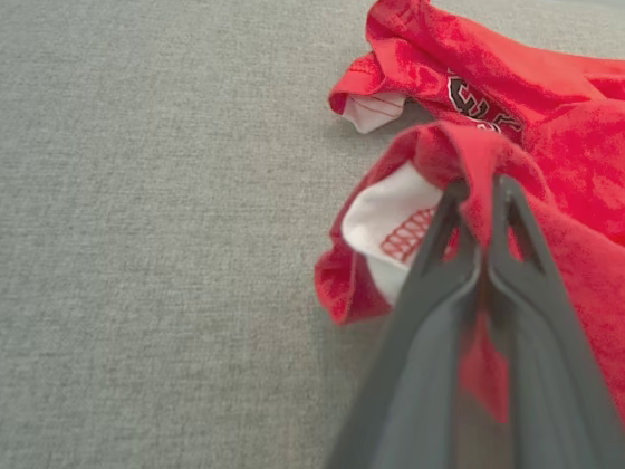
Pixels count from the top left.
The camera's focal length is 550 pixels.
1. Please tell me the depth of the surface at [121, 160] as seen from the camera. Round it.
23 cm, roughly.
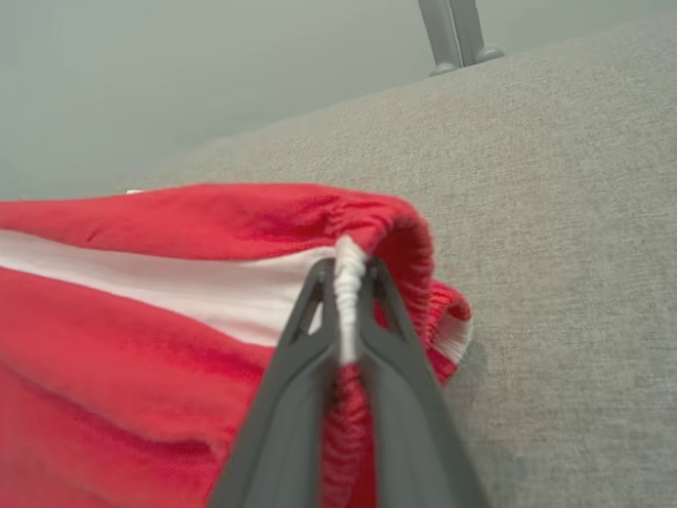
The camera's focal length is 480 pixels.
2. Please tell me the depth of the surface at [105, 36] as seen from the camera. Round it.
70 cm, roughly.
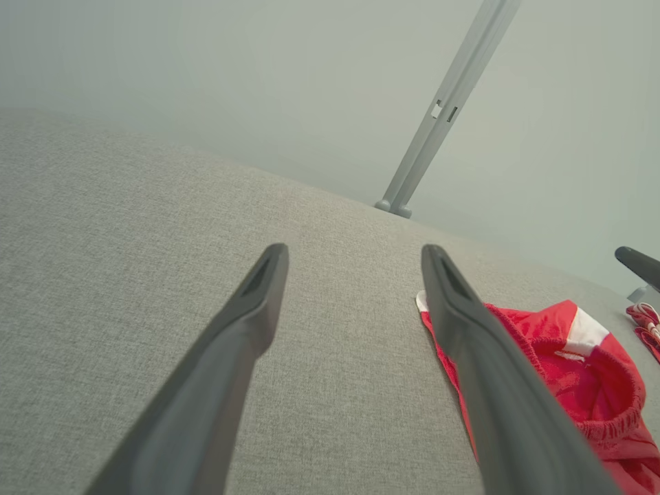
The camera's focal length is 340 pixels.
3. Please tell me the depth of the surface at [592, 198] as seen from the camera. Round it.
83 cm, roughly.
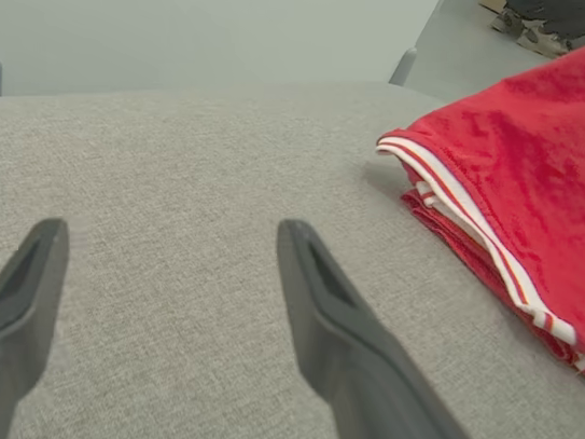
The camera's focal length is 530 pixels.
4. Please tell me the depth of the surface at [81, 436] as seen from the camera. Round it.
15 cm, roughly.
